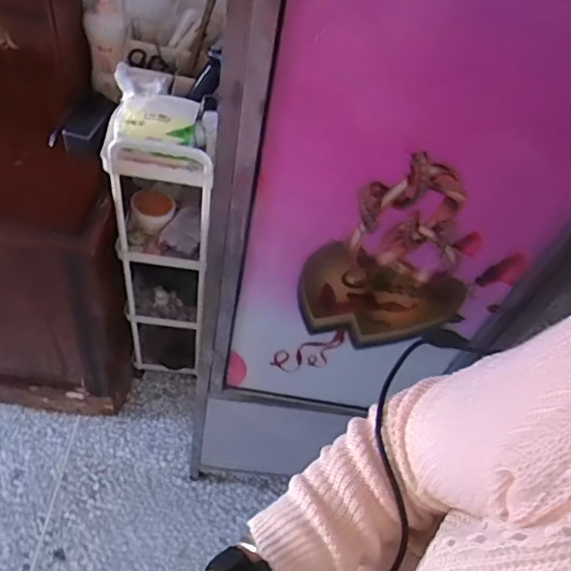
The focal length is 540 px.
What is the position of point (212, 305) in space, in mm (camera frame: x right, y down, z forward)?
(-112, 31, 823)

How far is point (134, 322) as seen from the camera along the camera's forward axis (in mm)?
1340

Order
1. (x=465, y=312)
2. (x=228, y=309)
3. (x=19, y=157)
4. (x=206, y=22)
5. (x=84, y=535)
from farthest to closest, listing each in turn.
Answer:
1. (x=84, y=535)
2. (x=19, y=157)
3. (x=206, y=22)
4. (x=228, y=309)
5. (x=465, y=312)

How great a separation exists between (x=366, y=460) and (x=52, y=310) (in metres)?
1.003

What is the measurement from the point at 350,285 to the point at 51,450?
105.8 cm

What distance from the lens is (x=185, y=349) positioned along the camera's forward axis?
150.1 centimetres

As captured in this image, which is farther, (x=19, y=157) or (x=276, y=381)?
(x=19, y=157)

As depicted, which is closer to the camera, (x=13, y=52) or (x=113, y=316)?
(x=13, y=52)

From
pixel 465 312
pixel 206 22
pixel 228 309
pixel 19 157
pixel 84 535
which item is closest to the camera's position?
pixel 465 312

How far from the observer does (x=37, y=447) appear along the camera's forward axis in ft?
4.592

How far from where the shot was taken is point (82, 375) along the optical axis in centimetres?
136.4

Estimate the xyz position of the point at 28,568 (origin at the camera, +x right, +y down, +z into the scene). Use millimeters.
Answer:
(-589, 649, 1229)

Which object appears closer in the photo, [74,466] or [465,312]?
[465,312]

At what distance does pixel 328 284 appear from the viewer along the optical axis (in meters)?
0.732

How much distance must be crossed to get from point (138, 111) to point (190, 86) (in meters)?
0.121

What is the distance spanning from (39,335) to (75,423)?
1.026 feet

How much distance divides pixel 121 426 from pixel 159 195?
2.208 ft

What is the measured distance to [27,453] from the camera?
1.384m

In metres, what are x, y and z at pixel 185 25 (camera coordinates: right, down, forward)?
(-0.182, -0.473, 0.975)

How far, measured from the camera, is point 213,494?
55.10 inches

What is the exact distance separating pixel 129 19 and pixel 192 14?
0.430ft

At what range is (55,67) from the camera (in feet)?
3.264

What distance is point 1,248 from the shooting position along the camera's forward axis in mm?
949
